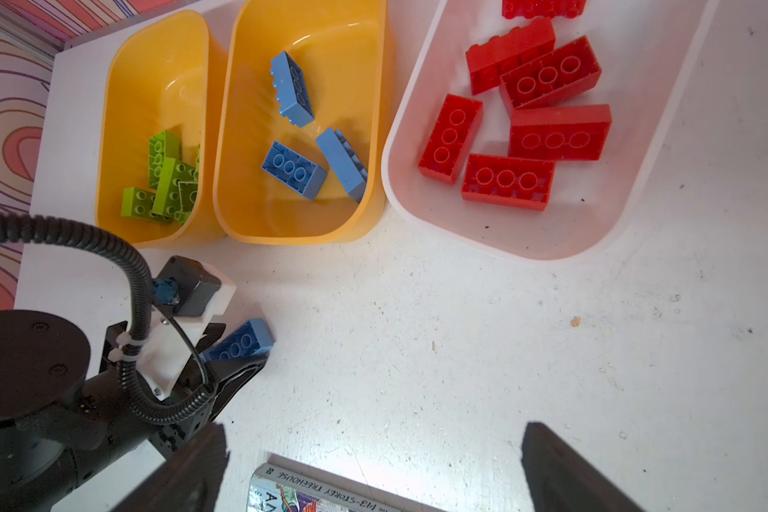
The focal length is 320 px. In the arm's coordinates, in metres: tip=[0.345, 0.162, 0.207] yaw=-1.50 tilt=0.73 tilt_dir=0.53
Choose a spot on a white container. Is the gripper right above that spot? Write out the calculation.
White container: at (644, 23)
Where the gripper would land: (450, 360)
Offset right in the image ≈ 0.157 m
Offset up in the image ≈ 0.240 m
Image right, in the arm's axes = (cos(yaw), sin(yaw)) = (cos(-1.50), sin(-1.50)) = (0.071, -0.997)
Image up, in the arm's axes = (-sin(yaw), cos(yaw)) = (0.997, 0.071)
Move = offset right * image right + offset up * image up = 0.157 * (0.071, -0.997) + 0.240 * (0.997, 0.071) = (0.250, -0.139) m
Target = tip + move = (0.345, 0.162) + (0.250, -0.139) = (0.595, 0.023) m
Length of the move = sqrt(0.250^2 + (-0.139)^2) = 0.286 m
Lined up (within 0.02 m)? 0.286 >= 0.02, so no
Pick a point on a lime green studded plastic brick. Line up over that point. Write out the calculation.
Lime green studded plastic brick: at (176, 170)
Where the gripper would land: (450, 360)
Offset right in the image ≈ -0.300 m
Offset up in the image ≈ 0.194 m
Image right, in the arm's axes = (cos(yaw), sin(yaw)) = (cos(-1.50), sin(-1.50)) = (0.071, -0.997)
Image up, in the arm's axes = (-sin(yaw), cos(yaw)) = (0.997, 0.071)
Move = offset right * image right + offset up * image up = -0.300 * (0.071, -0.997) + 0.194 * (0.997, 0.071) = (0.172, 0.313) m
Target = tip + move = (0.345, 0.162) + (0.172, 0.313) = (0.517, 0.475) m
Length of the move = sqrt(0.172^2 + 0.313^2) = 0.357 m
Lined up to begin with (within 0.02 m)? 0.357 >= 0.02, so no
